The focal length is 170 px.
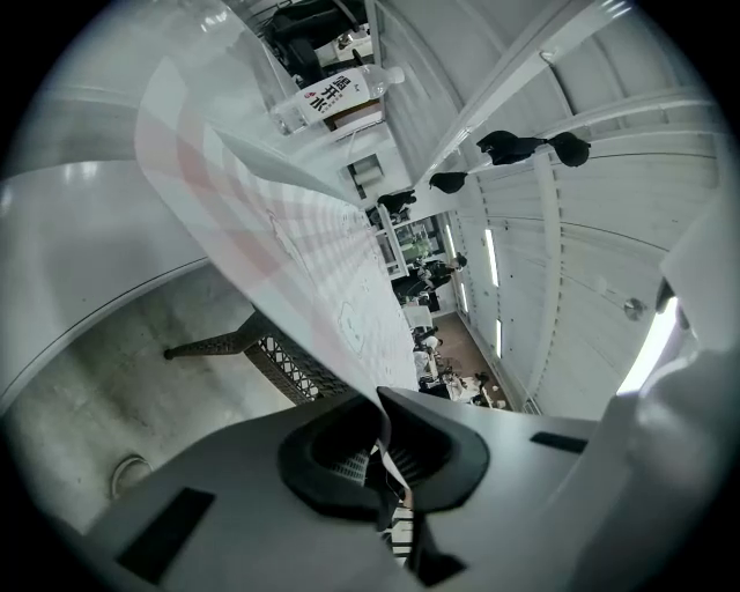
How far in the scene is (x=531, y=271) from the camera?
6.911 feet

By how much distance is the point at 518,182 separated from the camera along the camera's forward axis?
178.3 cm

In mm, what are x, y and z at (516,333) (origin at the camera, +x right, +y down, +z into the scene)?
(2735, 685, 2742)

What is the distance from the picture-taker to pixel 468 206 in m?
3.36

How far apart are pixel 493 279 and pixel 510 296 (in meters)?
0.58

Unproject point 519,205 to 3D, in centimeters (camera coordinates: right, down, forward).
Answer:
(218.1, -137.3, 195.2)

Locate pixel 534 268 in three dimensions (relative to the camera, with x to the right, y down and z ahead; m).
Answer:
(2.403, -0.428, 2.020)

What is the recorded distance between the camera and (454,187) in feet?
3.38

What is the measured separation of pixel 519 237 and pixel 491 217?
30.60 inches

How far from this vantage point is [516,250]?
2.35m

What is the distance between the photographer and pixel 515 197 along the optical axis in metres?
1.98

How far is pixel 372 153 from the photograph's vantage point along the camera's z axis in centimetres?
115.6

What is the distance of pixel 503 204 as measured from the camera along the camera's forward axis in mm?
2295

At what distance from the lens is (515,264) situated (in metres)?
2.46
